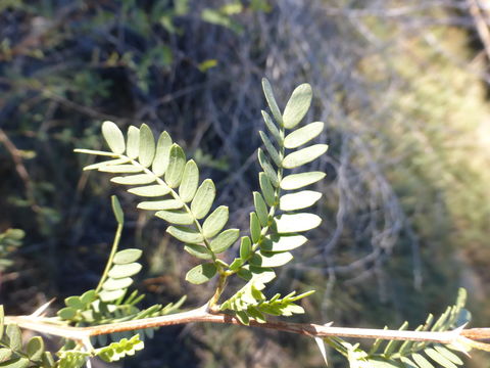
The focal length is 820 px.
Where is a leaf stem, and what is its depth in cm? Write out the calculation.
Location: (110, 257)
Edge pixels: (98, 291), (121, 224)
Apparent size = sqrt((121 - 98)^2 + (291 - 224)^2) = 71 px
Physical size ≈ 1.4 cm
Distance = focal length * physical size / apparent size = 820 * 1.4 / 71 = 16.2 cm
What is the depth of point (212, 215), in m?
0.139
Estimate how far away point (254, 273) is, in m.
0.142
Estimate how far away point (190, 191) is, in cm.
14.0
